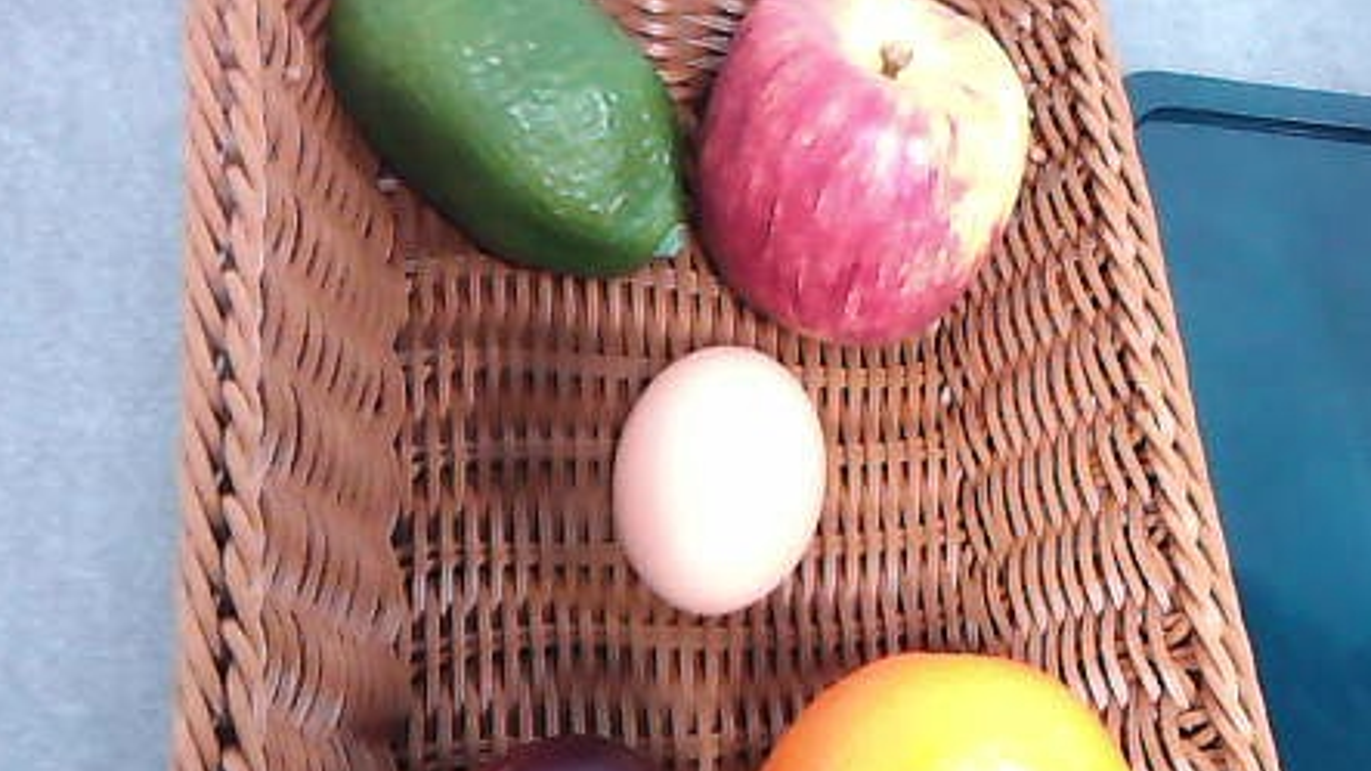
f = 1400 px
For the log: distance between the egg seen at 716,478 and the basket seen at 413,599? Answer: 7.0 cm.
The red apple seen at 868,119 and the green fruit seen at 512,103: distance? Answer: 7.1 cm.
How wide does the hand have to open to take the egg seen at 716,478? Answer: 4.3 cm.
